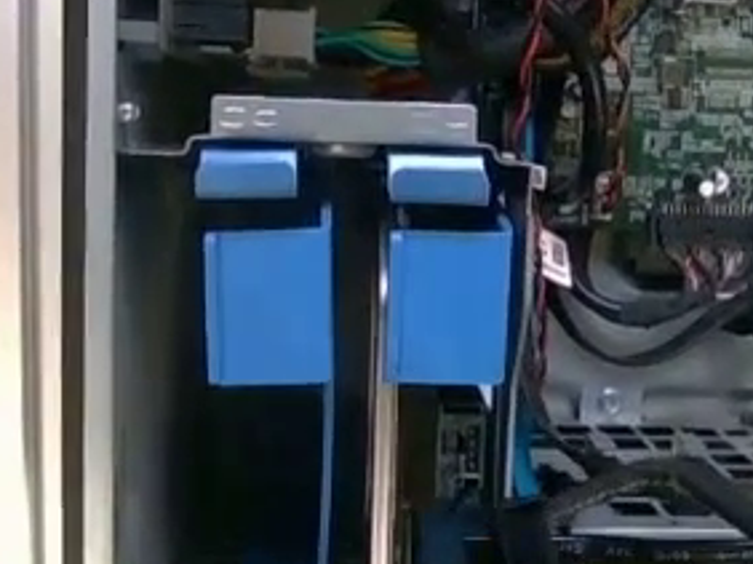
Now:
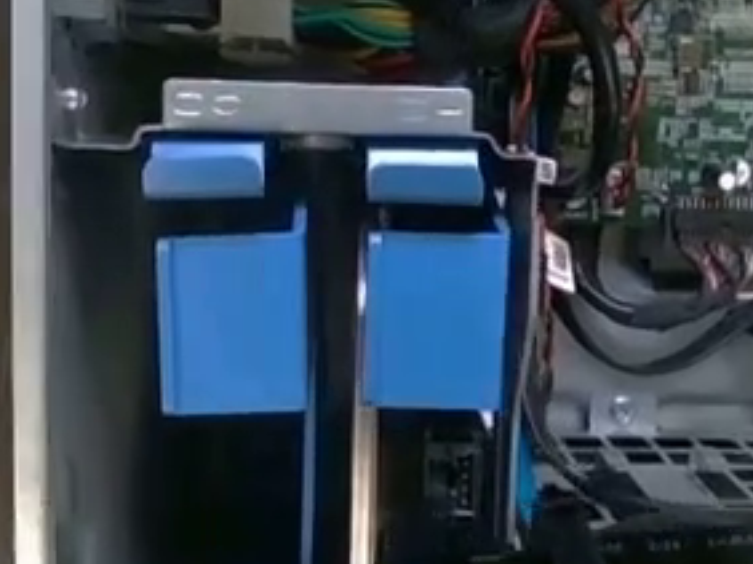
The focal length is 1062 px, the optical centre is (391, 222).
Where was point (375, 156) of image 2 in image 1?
[395, 162]
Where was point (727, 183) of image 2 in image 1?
[707, 190]
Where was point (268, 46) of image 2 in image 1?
[290, 64]
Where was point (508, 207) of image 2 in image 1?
[509, 208]
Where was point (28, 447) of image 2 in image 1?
[93, 412]
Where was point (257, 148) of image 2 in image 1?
[292, 155]
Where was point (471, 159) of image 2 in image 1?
[477, 165]
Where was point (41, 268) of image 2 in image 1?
[108, 257]
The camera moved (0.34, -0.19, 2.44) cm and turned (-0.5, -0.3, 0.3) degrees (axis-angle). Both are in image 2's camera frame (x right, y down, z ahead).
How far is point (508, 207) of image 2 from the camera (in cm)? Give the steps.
In image 1: (509, 208)
Lens distortion: small
Without the rotation = (509, 208) rotated by (0.5, 0.3, -0.3) degrees = (515, 198)
Shift in y = 198 − 207 = -9 px, too small to triangulate
Depth by eye ≈ 15.9 cm
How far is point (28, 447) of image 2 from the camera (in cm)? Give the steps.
In image 1: (93, 412)
Lens distortion: small
Without the rotation = (93, 412) rotated by (0.5, 0.3, -0.3) degrees = (100, 404)
Shift in x = 100 − 28 = 72 px
Pixels from centre = 100 − 391 = -291 px
Depth = (focal length × move right − pixels from centre × move ahead) / shift = (1062 × 0.34 − (-291) × 2.44) / 72 = (361.08 − (-710.04)) / 72 = 1071.12 / 72 = 14.9 cm
